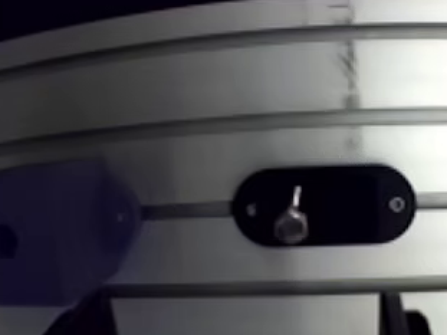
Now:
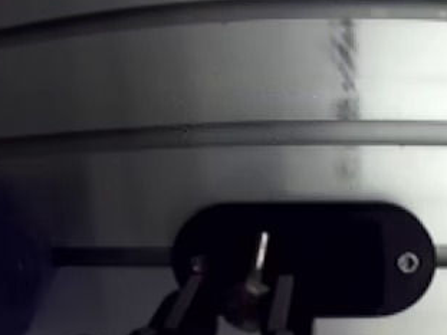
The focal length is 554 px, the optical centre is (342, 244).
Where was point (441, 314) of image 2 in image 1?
[422, 243]
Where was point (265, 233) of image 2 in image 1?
[298, 186]
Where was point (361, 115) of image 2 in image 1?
[361, 106]
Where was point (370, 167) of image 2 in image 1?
[369, 141]
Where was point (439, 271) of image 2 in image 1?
[419, 212]
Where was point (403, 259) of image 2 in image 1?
[393, 201]
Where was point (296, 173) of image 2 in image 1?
[317, 146]
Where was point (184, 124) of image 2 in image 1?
[240, 115]
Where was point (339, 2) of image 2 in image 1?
[343, 29]
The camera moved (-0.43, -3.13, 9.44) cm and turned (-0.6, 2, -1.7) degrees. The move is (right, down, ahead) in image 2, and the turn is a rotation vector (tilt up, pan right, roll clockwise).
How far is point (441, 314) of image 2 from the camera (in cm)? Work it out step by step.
In image 1: (422, 243)
Lens distortion: small
With the camera's turn undone = (422, 243) rotated by (0.6, -2, 1.7) degrees = (402, 239)
Disparity in y = 239 - 314 = -75 px
Pixels from centre = 239 - 244 = -5 px
Depth = (focal length · move down - pixels from centre · move ahead) / disparity = (554 · (-3.13) - (-5) · 9.44) / (-75) = (-1734.02 - (-47.2)) / (-75) = -1686.82 / (-75) = 22.5 cm
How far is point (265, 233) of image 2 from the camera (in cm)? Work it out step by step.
In image 1: (298, 186)
Lens distortion: small
With the camera's turn undone = (298, 186) rotated by (0.6, -2, 1.7) degrees = (280, 178)
Disparity in y = 178 - 233 = -55 px
Pixels from centre = 178 - 244 = -66 px
Depth = (focal length · move down - pixels from centre · move ahead) / disparity = (554 · (-3.13) - (-66) · 9.44) / (-55) = (-1734.02 - (-623.04)) / (-55) = -1110.98 / (-55) = 20.2 cm
